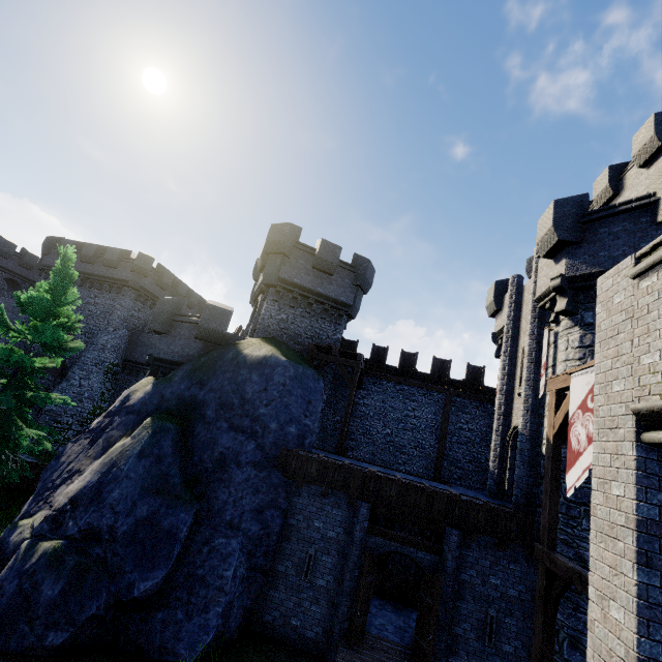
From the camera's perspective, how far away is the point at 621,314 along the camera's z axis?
17.6 feet

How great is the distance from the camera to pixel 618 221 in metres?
11.5

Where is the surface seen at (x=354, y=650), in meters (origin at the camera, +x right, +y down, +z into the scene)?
(0.71, 9.72, 10.08)

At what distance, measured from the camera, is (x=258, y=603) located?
1136cm

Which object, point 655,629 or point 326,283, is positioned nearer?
point 655,629

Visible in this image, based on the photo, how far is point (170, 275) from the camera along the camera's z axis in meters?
32.2

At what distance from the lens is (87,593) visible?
351 inches

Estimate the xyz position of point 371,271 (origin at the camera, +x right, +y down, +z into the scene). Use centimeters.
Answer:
(257, -375, 2086)

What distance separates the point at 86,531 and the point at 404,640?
10888 millimetres

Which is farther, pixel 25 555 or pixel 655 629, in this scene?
pixel 25 555

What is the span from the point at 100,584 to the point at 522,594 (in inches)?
496

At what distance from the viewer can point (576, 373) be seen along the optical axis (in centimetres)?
783

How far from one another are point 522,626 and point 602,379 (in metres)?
9.77

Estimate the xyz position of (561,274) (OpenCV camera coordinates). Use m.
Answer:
(8.50, -2.08, 12.22)

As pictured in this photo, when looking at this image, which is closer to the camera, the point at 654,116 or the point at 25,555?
the point at 25,555

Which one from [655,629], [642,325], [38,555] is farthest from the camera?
[38,555]

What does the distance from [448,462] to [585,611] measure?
9.20m

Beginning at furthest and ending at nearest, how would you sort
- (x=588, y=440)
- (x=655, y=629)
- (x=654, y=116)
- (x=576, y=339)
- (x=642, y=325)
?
(x=654, y=116) → (x=576, y=339) → (x=588, y=440) → (x=642, y=325) → (x=655, y=629)

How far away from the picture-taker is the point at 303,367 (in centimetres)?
1527

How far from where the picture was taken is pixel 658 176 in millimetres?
10914

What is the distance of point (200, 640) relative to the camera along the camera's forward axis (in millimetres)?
9430

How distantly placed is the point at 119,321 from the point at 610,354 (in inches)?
1291

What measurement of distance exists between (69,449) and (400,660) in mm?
14094
